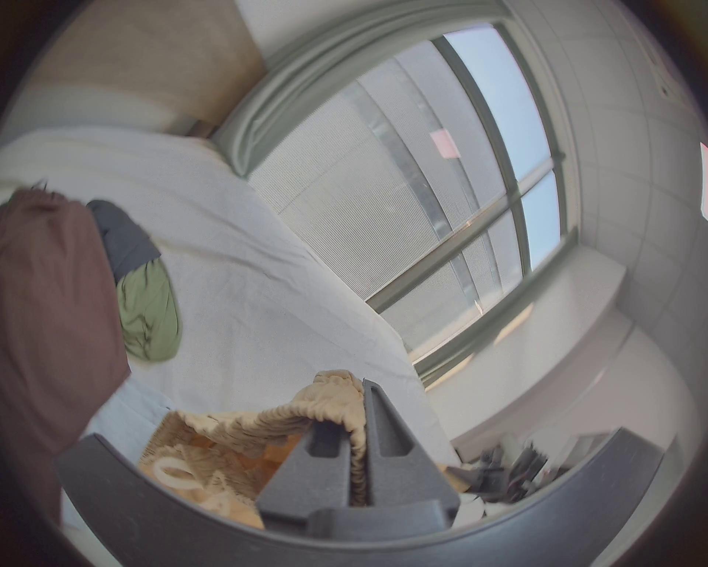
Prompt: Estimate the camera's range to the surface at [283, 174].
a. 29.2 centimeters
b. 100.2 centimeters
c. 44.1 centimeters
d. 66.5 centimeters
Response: b

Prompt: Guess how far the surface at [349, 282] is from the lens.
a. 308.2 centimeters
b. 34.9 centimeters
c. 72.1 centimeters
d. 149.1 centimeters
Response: d

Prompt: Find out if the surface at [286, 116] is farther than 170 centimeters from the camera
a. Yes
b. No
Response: b

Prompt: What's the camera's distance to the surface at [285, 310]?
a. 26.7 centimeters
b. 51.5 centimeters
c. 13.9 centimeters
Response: b

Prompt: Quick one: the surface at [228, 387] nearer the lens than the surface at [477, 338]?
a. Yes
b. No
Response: a

